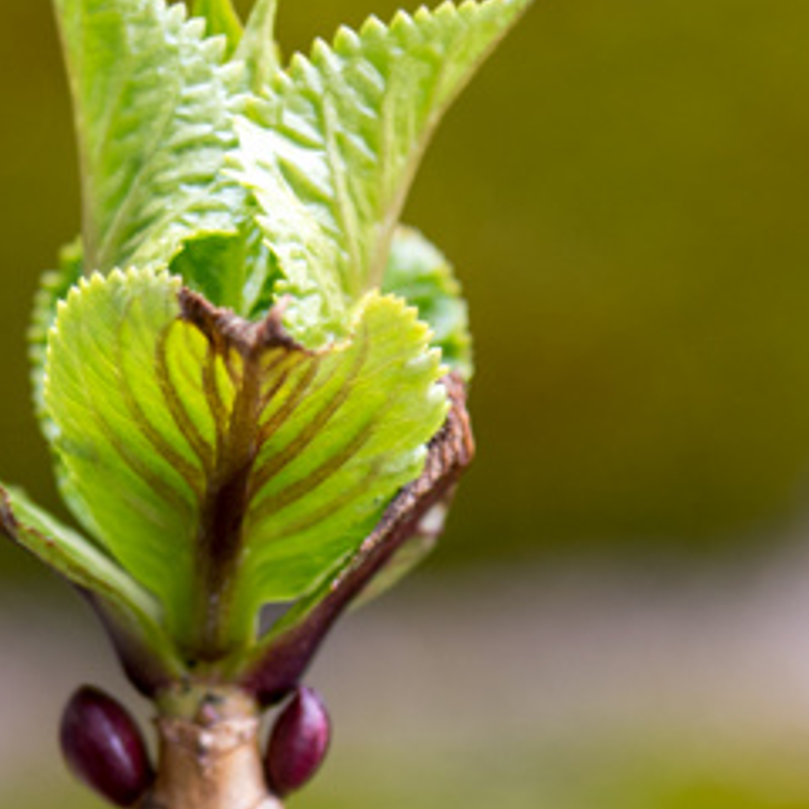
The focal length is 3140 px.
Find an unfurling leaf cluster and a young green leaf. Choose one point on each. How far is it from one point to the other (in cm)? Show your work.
Unfurling leaf cluster: at (230, 325), depth ≈ 11.5 cm
Young green leaf: at (230, 446), depth ≈ 11.9 cm
Offset across the image ≈ 0.4 cm
Depth offset = 11.9 - 11.5 = 0.4 cm
Total distance = sqrt(offset across the image^2 + depth offset^2) = sqrt(0.4^2 + 0.4^2) = 0.6 cm
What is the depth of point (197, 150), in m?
0.125
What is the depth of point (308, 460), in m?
0.120
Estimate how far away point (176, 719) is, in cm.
12.5
